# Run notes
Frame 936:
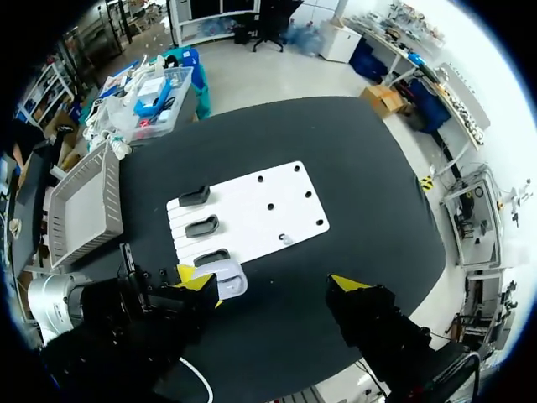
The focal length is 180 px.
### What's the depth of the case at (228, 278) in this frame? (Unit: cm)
Roughly 15 centimetres.

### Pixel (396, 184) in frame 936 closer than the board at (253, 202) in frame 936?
No.

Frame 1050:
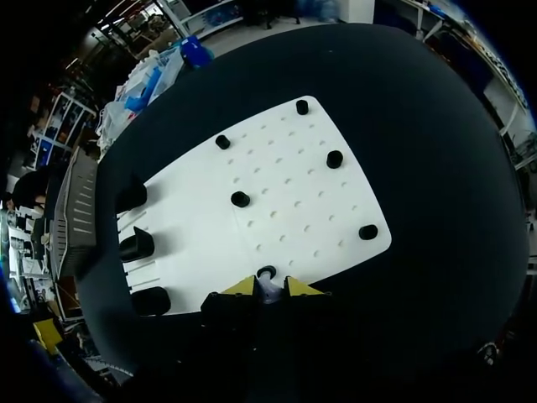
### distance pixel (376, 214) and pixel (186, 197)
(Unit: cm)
Roughly 17 centimetres.

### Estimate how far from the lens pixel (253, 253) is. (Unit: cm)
Roughly 14 centimetres.

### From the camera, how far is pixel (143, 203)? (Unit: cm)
Roughly 17 centimetres.

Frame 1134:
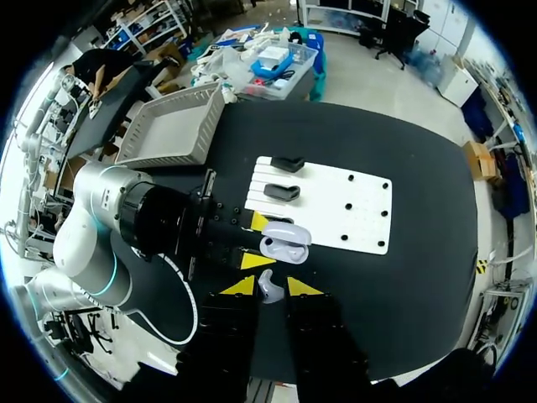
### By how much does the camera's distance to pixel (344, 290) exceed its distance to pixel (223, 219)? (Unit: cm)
Roughly 11 centimetres.

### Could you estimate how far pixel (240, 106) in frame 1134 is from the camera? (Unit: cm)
Roughly 43 centimetres.

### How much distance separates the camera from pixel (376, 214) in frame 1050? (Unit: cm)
Roughly 12 centimetres.

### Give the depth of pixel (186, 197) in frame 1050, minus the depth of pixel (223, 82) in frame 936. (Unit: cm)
-130 centimetres.

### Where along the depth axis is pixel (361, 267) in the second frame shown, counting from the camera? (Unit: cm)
Roughly 12 centimetres.

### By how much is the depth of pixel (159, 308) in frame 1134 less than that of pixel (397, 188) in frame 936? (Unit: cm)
6 centimetres.

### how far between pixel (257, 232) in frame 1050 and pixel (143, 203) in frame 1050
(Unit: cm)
Roughly 14 centimetres.

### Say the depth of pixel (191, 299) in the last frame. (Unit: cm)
Roughly 33 centimetres.

